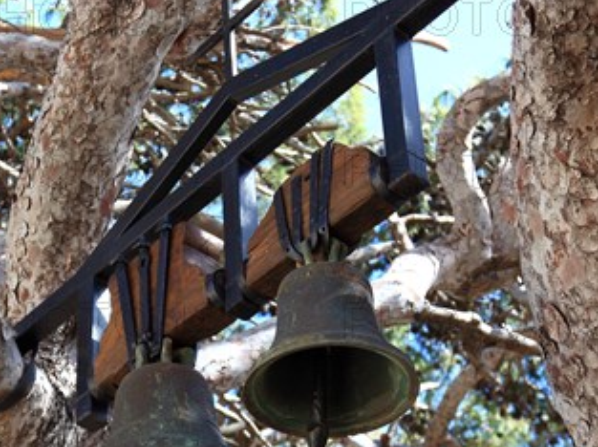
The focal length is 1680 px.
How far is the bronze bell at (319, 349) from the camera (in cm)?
266.8
